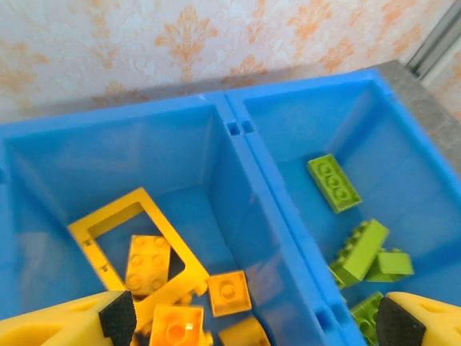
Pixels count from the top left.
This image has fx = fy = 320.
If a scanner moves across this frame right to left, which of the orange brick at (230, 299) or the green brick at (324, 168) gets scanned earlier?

The green brick

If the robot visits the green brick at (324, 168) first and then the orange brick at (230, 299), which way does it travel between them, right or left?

Left

